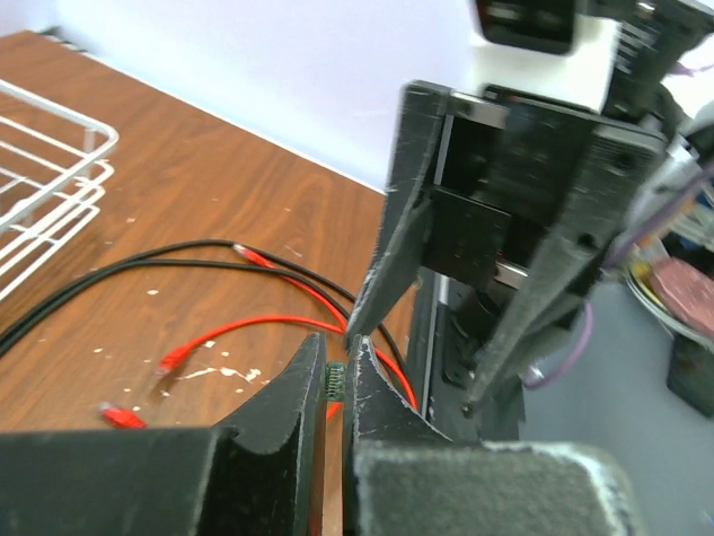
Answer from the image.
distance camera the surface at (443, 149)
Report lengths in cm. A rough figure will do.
20
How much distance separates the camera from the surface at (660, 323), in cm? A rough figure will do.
79
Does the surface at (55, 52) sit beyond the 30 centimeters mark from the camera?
yep
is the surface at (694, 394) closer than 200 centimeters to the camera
yep
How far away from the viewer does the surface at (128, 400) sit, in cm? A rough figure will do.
38
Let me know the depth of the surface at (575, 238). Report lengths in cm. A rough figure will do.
17
